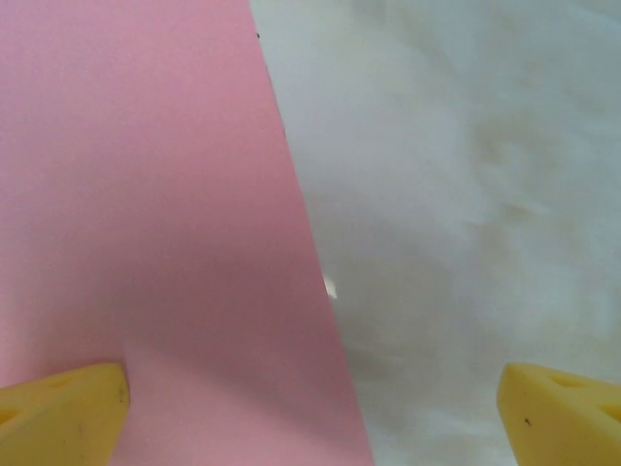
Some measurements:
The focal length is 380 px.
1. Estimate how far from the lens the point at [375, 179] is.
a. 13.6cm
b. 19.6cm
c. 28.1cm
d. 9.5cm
d
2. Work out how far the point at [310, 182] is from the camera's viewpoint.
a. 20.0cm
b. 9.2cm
b
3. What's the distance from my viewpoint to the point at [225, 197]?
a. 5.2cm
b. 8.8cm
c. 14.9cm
b
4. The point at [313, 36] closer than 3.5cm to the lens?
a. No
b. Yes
a
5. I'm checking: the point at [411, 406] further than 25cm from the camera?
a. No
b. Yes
a
